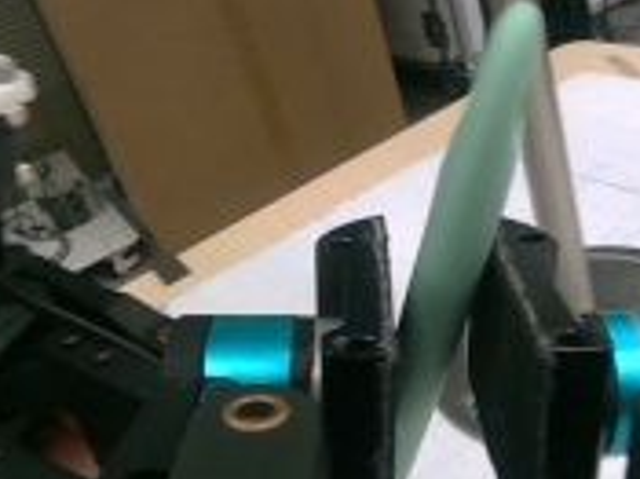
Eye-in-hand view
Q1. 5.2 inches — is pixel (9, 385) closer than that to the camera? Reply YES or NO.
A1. NO

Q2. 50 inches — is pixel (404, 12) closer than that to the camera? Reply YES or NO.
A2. NO

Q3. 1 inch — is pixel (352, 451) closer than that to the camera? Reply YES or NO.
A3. NO

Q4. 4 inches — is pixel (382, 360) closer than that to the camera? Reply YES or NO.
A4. YES

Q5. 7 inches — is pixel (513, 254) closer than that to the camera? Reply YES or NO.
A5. YES

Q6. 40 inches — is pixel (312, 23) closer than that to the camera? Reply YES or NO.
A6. NO

